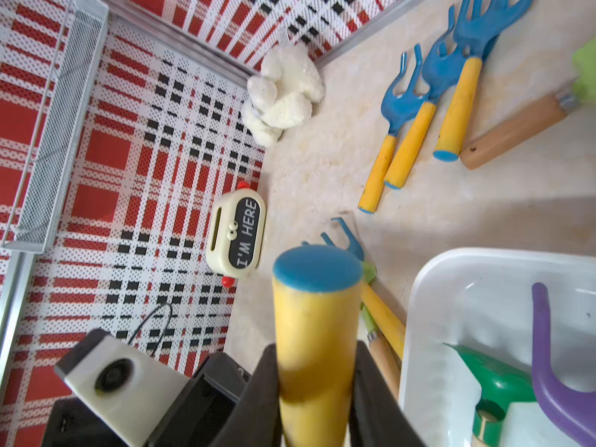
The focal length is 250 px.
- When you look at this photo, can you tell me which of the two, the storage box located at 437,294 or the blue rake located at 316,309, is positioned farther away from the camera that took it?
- The storage box
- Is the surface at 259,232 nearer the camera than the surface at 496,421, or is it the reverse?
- The surface at 496,421
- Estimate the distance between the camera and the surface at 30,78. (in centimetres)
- 50.1 cm
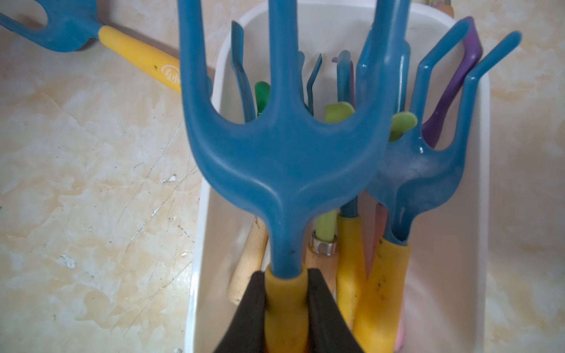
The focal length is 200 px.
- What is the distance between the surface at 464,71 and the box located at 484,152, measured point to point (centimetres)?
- 4.5 cm
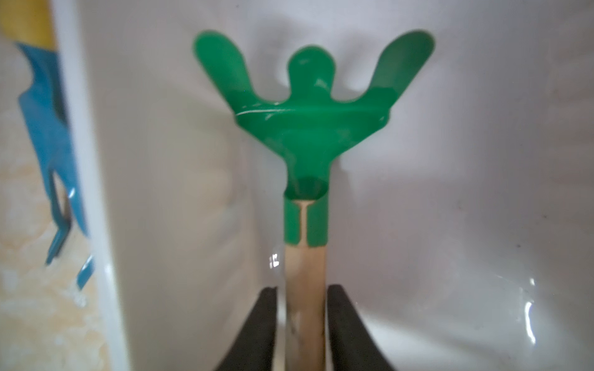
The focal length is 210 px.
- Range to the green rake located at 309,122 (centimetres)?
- 8.4 cm
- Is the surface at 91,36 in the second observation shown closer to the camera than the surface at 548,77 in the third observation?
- No
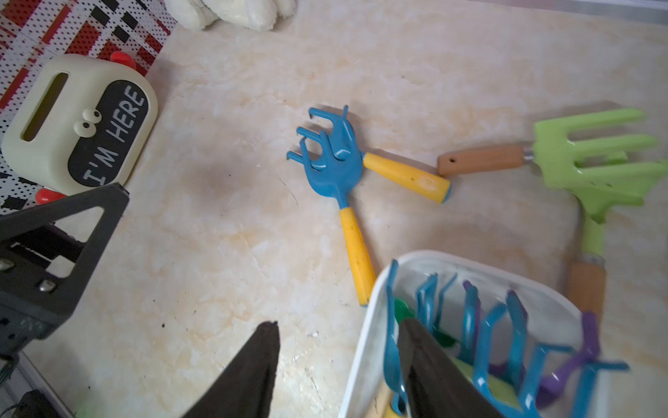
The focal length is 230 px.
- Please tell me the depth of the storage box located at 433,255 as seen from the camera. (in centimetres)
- 20.0 cm
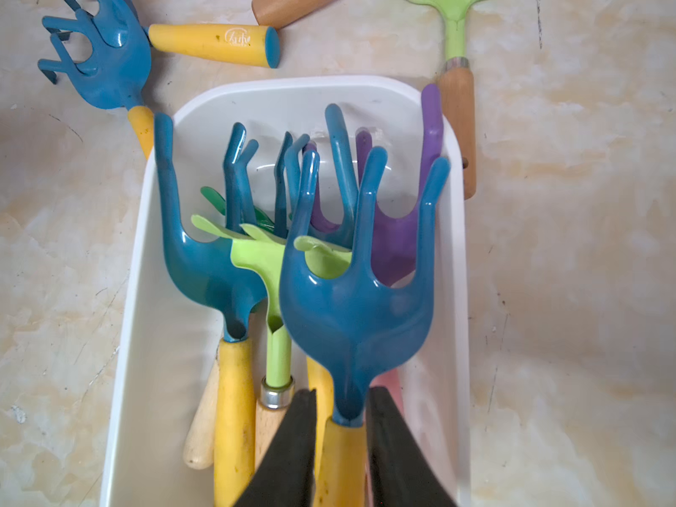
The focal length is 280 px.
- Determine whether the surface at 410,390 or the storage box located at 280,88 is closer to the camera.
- The storage box located at 280,88
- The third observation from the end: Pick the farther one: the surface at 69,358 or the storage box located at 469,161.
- The surface at 69,358
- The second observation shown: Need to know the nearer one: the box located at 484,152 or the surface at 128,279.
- The box located at 484,152
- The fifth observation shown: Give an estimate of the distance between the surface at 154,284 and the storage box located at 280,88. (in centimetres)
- 11.9 cm
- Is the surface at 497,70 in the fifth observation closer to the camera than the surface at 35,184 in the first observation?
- Yes
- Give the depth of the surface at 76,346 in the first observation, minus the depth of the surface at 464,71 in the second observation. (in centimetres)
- 6.2 cm
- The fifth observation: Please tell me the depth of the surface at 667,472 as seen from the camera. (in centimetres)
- 16.1 cm
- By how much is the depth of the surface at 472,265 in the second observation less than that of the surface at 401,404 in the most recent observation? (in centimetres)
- 6.7 cm
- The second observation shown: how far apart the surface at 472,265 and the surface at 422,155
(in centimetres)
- 6.2 cm
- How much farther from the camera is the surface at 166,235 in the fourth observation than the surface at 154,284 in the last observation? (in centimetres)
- 19.9 cm
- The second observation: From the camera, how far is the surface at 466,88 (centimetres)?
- 11.2 cm
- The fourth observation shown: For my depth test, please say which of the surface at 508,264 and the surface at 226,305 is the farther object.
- The surface at 226,305
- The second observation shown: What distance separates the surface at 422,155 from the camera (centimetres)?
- 11.1 cm
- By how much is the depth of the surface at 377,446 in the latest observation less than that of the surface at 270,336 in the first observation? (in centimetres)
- 44.5 cm
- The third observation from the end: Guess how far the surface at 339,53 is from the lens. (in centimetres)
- 9.3 cm
